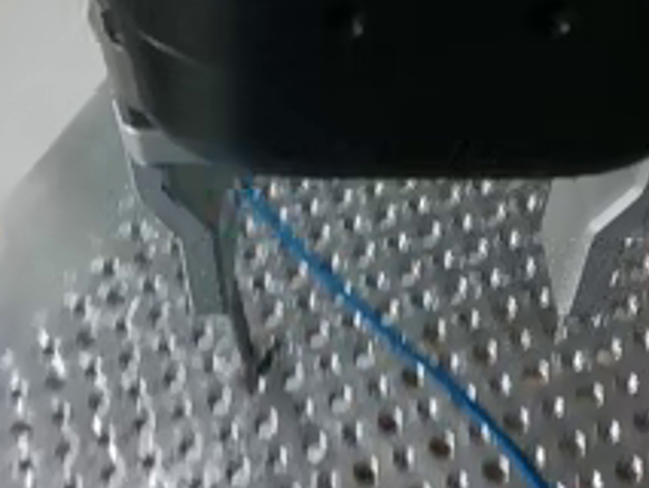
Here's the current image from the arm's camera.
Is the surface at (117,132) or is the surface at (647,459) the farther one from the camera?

The surface at (117,132)

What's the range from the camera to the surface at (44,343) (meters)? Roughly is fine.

0.36 m

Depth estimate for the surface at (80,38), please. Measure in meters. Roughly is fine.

0.51 m

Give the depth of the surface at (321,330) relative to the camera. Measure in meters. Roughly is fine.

0.36 m

